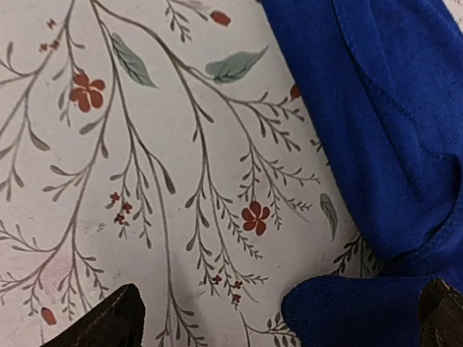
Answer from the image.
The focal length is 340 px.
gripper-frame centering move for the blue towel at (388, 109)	57 mm to the right, 27 mm up
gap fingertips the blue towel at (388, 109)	113 mm
